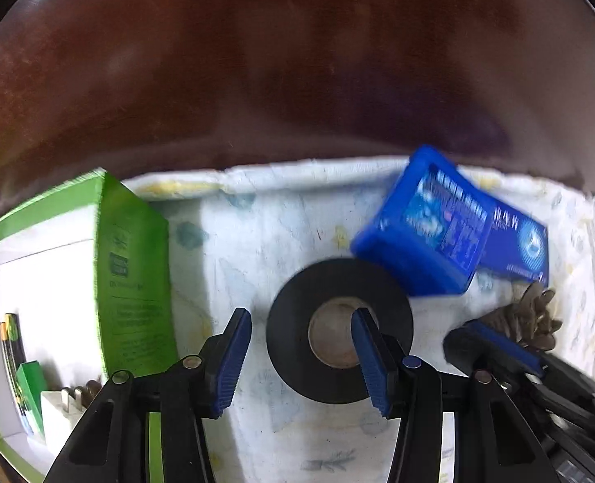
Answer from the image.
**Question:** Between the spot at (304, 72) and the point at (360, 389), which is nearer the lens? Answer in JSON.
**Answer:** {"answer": "spot at (304, 72)"}

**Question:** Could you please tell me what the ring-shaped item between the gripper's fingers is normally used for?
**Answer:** Wrapping or insulating wires

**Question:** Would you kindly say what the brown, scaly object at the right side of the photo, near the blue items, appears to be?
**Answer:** It appears to be a pine cone.

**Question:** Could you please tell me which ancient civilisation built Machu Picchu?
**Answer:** The Inca

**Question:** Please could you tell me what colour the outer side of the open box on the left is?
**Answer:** The outer side of the open box is green.

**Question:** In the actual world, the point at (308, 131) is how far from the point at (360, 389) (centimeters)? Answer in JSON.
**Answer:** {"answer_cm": 12.7}

